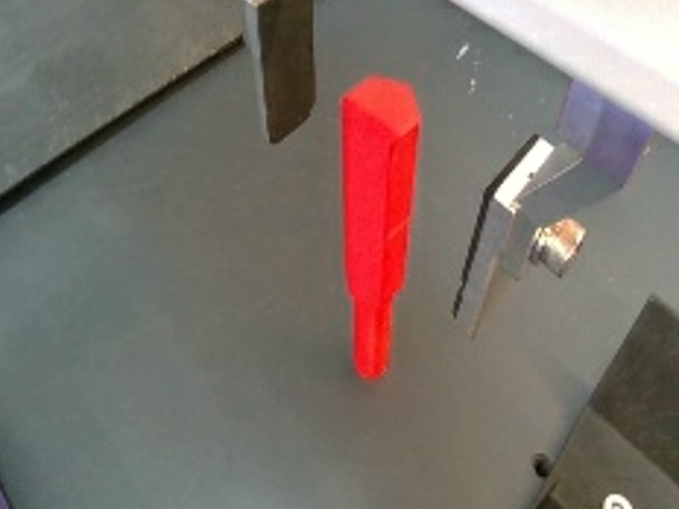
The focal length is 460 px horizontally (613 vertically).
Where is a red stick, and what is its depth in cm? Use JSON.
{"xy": [381, 118], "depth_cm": 12.1}
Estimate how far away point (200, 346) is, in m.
0.208
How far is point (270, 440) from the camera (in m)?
0.187
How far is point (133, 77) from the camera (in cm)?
27.9
